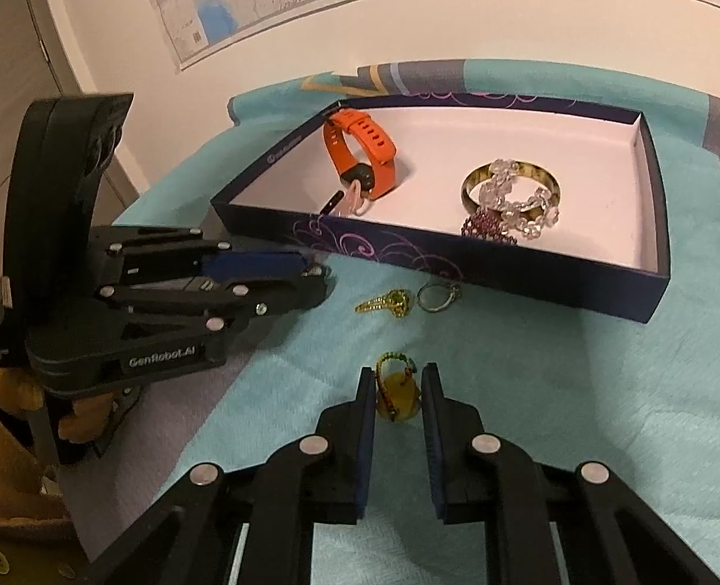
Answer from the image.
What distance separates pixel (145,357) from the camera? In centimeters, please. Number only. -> 11.1
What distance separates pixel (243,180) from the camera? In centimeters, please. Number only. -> 28.2
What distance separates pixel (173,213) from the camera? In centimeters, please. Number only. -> 35.7
